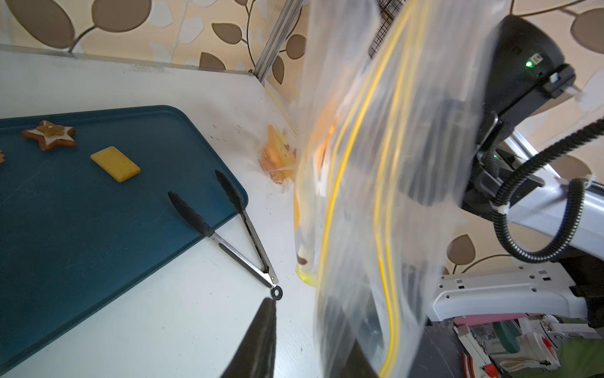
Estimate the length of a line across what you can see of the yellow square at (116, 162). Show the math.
Real span ≈ 3.4 cm
Endpoints: (108, 172), (123, 154)
Span in the image = √((123 - 108)² + (172 - 154)²) = 23 px
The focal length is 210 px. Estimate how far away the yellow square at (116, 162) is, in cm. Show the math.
Depth = focal length × real span / span in the image = 210 × 3.4 / 23 = 31.0 cm
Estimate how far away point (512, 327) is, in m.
0.661
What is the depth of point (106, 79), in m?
0.406
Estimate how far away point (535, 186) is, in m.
0.206
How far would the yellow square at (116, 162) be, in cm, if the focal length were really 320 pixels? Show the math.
Depth = focal length × real span / span in the image = 320 × 3.4 / 23 = 47.3 cm
